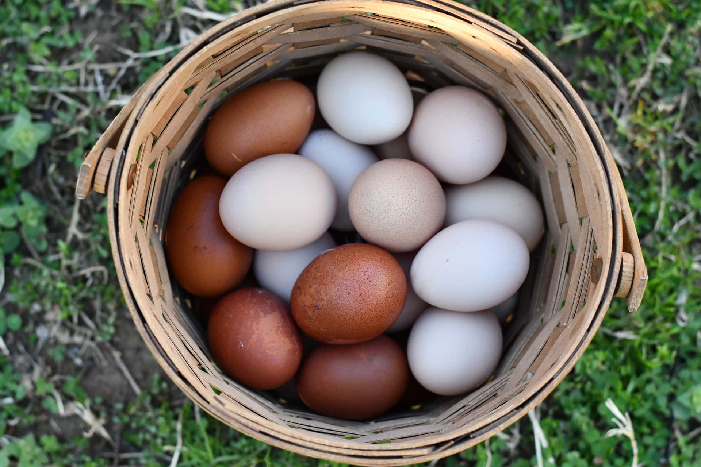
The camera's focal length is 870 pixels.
What's the camera depth reading for point (x=77, y=286) in inches? Number only. -> 20.1
Please report the distance between the lens and the brown egg located at (x=203, y=242). Give it in inches. Number only. -> 16.7
What is the distance between the camera and the basket handle located at (x=630, y=254) in inches? Number only. -> 14.7
Find the depth of the white egg located at (x=278, y=203). Give it in inches. Number only. -> 16.1
